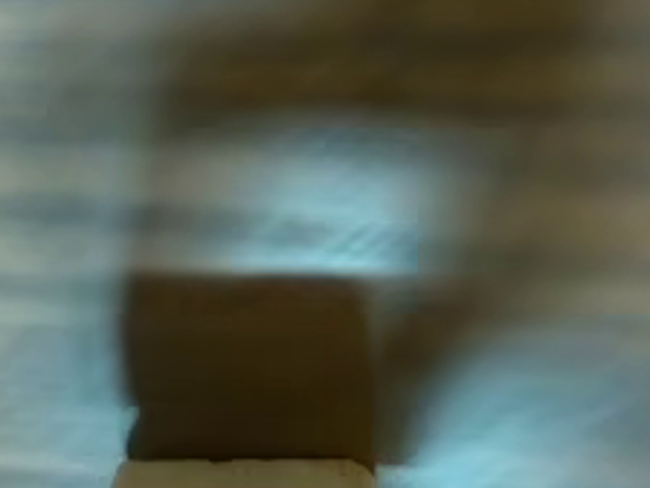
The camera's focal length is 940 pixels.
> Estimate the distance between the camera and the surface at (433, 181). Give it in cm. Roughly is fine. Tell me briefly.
The surface at (433, 181) sits about 9 centimetres away.
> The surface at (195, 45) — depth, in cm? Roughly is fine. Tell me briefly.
Roughly 8 centimetres.
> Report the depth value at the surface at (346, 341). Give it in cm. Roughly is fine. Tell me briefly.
10 centimetres.
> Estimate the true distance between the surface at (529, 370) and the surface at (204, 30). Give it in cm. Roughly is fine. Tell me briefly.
It's about 5 centimetres.
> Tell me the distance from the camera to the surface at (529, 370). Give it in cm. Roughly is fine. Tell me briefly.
Depth: 10 centimetres.
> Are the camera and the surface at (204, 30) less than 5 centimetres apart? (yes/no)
no
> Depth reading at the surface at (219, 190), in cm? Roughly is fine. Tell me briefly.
Roughly 9 centimetres.
